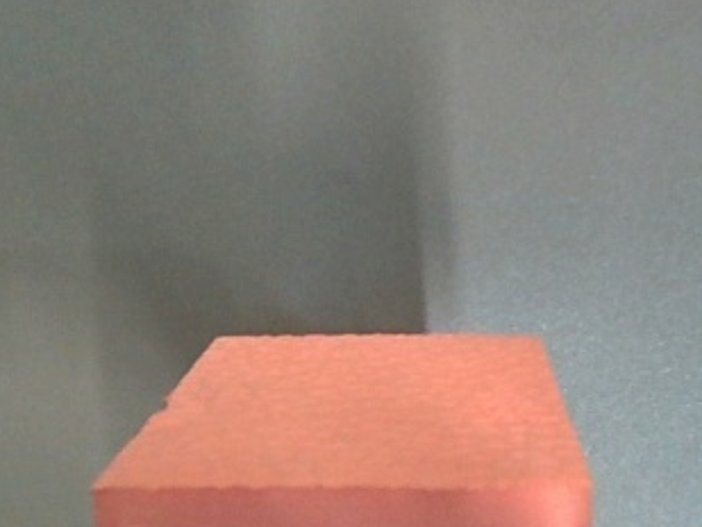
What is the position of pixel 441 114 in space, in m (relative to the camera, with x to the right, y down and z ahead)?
(0.023, -0.038, 0.220)

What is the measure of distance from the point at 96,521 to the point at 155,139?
129mm

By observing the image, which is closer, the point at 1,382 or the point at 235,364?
the point at 235,364

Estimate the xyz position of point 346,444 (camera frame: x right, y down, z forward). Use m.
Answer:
(0.000, 0.024, 0.121)

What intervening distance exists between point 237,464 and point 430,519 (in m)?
0.03

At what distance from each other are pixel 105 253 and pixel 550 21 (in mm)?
126

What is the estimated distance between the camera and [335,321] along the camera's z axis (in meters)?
0.23

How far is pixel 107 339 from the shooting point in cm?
23.0

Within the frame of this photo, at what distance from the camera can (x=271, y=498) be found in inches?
4.32

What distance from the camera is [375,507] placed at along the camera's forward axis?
0.356ft

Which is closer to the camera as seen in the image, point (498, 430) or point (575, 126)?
point (498, 430)

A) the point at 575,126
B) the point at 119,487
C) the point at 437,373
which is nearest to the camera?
the point at 119,487

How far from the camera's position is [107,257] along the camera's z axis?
0.747 feet

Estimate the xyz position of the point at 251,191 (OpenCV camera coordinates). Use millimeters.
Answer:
(-25, -18, 224)

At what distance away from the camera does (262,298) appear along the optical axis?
22.7cm

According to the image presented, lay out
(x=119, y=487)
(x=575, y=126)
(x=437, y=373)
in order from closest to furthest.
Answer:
(x=119, y=487), (x=437, y=373), (x=575, y=126)

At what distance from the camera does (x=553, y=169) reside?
0.22m

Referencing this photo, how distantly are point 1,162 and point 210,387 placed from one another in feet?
0.37

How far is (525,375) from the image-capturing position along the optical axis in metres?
0.15

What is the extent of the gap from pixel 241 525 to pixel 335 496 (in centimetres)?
1.2

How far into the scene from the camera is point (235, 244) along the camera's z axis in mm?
226

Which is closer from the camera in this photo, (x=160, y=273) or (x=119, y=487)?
(x=119, y=487)

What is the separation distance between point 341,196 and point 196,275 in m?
0.04
